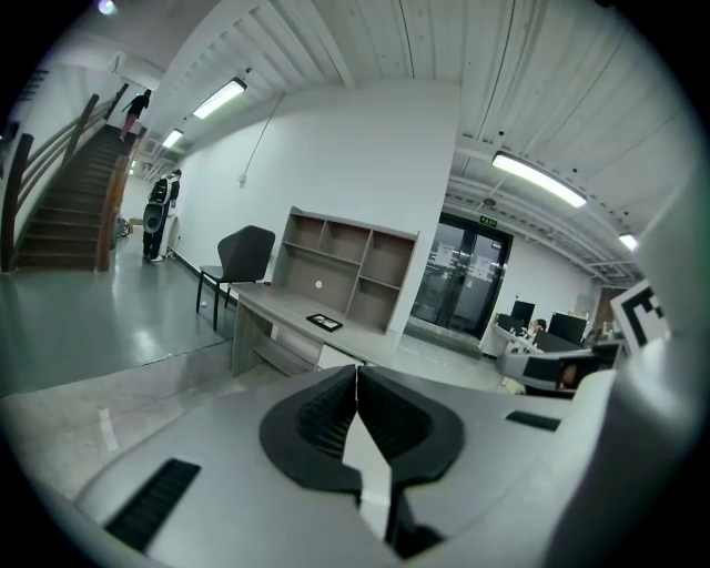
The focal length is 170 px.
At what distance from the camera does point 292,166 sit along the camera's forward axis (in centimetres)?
122.9

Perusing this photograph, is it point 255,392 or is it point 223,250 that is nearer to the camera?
point 255,392

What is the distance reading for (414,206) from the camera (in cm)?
94.4

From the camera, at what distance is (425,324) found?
3417mm

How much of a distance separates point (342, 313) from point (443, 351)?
2725mm

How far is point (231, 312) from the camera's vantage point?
137.8cm

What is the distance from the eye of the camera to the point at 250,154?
142.4cm

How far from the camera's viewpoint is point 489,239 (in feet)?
9.579

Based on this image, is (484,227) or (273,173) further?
(484,227)

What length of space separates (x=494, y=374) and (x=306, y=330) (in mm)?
3426

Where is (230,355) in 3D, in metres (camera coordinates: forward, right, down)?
(1.004, -0.906, 0.522)

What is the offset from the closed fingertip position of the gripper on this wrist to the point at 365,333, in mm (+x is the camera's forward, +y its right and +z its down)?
(751, 53, 206)

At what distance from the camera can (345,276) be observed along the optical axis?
1105 mm

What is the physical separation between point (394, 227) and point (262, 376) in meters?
1.453

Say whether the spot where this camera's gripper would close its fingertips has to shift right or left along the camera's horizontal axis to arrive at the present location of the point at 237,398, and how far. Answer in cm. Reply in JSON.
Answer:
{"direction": "left", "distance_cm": 5.8}

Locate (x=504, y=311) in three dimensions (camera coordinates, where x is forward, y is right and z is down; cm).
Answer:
(275.3, 311.6, 55.6)

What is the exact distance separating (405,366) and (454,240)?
275.9 centimetres

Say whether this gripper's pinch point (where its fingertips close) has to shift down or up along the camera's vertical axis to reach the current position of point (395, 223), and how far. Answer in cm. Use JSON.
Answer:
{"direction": "up", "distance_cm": 43.2}

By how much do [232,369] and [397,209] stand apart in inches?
62.34

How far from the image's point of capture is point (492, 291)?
9.700 feet

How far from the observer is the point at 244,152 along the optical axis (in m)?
1.465

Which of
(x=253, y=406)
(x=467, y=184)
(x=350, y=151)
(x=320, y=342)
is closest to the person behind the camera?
(x=253, y=406)

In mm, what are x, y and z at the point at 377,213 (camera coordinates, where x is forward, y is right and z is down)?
(1017, 152, -456)

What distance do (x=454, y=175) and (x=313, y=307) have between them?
2.714 meters

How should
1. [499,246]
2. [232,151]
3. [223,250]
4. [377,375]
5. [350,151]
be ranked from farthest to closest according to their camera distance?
[499,246] > [232,151] > [350,151] > [223,250] > [377,375]

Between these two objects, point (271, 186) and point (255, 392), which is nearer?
point (255, 392)

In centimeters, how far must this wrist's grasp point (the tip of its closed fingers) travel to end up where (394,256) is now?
94.5
